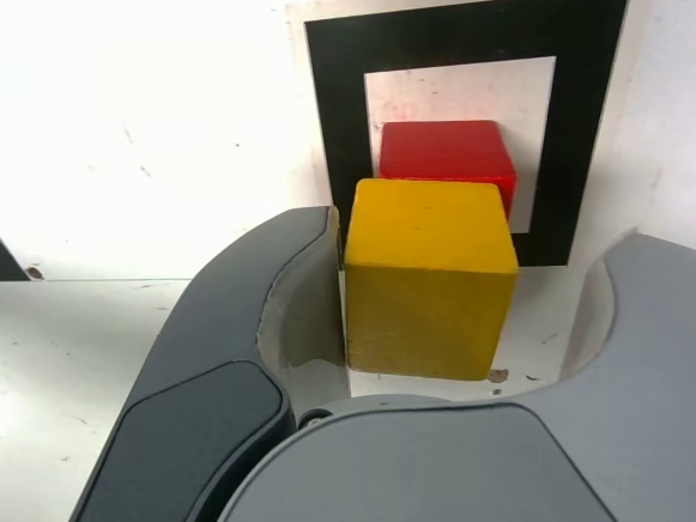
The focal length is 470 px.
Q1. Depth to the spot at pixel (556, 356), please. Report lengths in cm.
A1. about 23.9 cm

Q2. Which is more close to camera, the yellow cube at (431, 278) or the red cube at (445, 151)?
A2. the yellow cube

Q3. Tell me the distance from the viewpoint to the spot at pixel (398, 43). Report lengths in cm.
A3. about 15.1 cm

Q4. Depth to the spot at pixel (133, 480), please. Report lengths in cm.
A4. about 6.0 cm

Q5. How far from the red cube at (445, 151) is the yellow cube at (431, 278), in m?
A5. about 0.058 m

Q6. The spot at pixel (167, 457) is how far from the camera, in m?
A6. about 0.062 m

